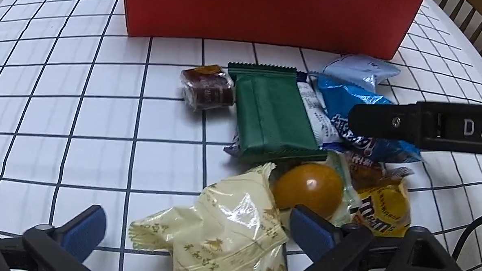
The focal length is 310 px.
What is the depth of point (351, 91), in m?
0.191
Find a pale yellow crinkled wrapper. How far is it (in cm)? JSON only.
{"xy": [222, 243], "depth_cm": 12.7}
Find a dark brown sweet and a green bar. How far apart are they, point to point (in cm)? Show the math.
Dark brown sweet: at (207, 87), depth ≈ 20.2 cm
Green bar: at (270, 113), depth ≈ 18.7 cm
Offset in the image plane ≈ 4.3 cm
Depth offset = 20.2 - 18.7 = 1.5 cm
Total distance = sqrt(offset in the image plane^2 + depth offset^2) = sqrt(4.3^2 + 1.5^2) = 4.6 cm
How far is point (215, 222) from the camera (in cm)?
13.2
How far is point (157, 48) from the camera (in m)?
0.260
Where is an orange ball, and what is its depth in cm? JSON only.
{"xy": [308, 185], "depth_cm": 15.9}
